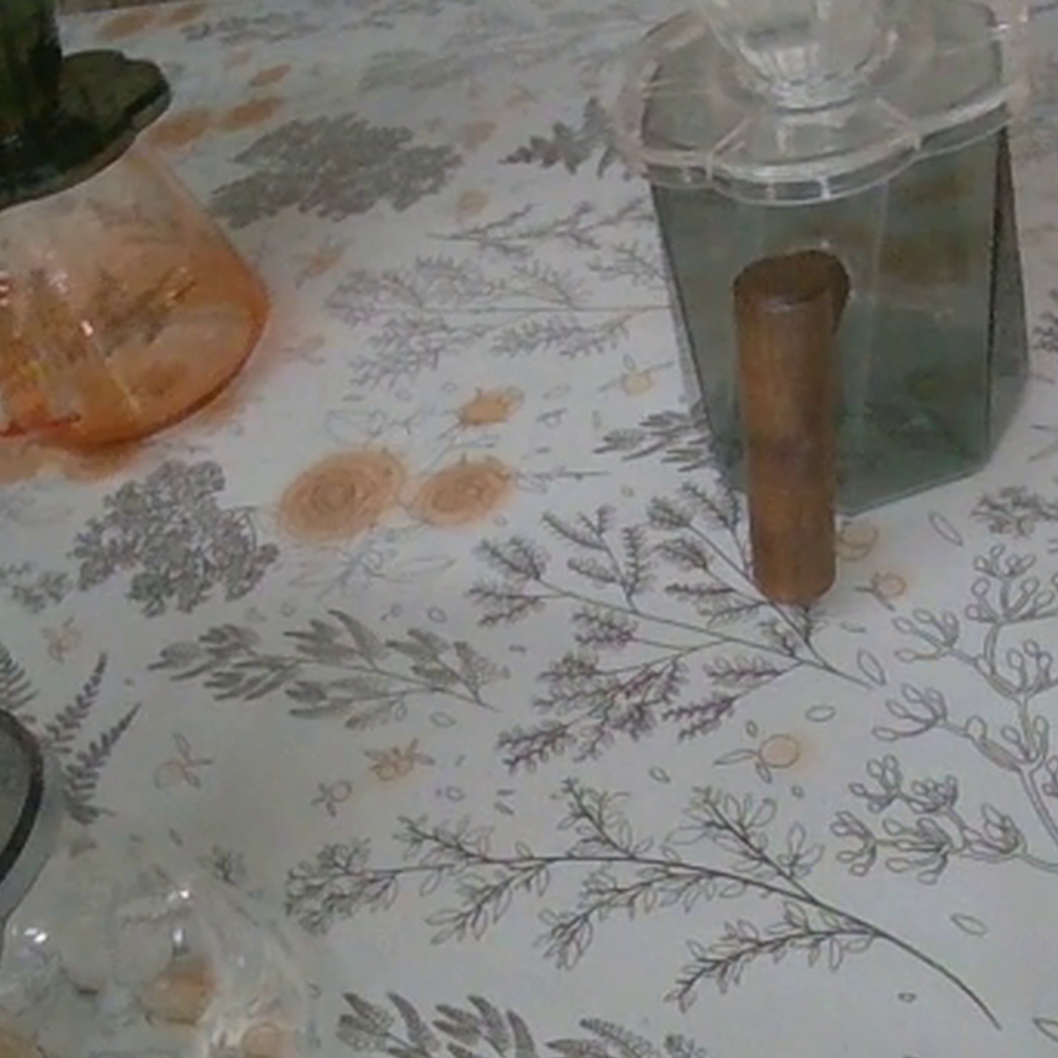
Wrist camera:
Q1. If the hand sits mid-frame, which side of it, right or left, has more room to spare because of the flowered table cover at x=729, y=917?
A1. left

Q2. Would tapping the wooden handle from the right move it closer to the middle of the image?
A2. yes

